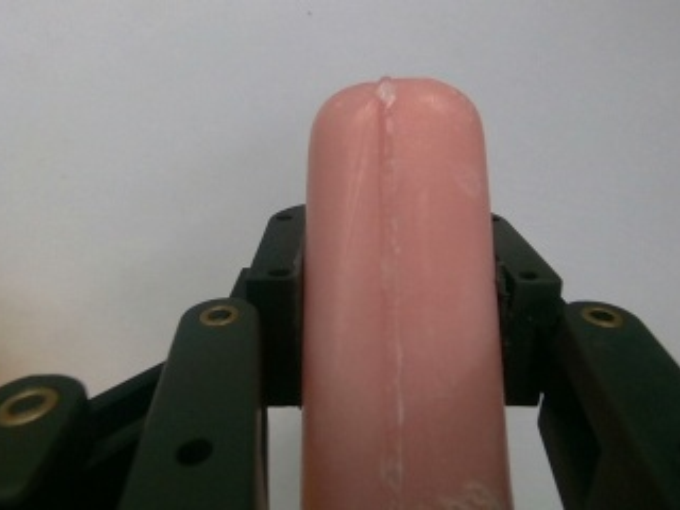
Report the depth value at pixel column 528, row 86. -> From where the picture was taken, pixel column 528, row 86 is about 256 mm away.
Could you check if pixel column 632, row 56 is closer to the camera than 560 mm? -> yes
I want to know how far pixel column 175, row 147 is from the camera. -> The distance between the lens and pixel column 175, row 147 is 235 mm.
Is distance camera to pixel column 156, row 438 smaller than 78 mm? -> yes
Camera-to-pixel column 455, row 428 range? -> The distance between the lens and pixel column 455, row 428 is 59 mm.
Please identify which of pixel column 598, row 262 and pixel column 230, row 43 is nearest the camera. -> Of pixel column 230, row 43 and pixel column 598, row 262, the one nearer the lens is pixel column 598, row 262.
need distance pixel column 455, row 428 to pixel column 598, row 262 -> The direct distance between pixel column 455, row 428 and pixel column 598, row 262 works out to 185 mm.
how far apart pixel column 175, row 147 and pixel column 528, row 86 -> A straight line from pixel column 175, row 147 to pixel column 528, row 86 would be 195 mm long.
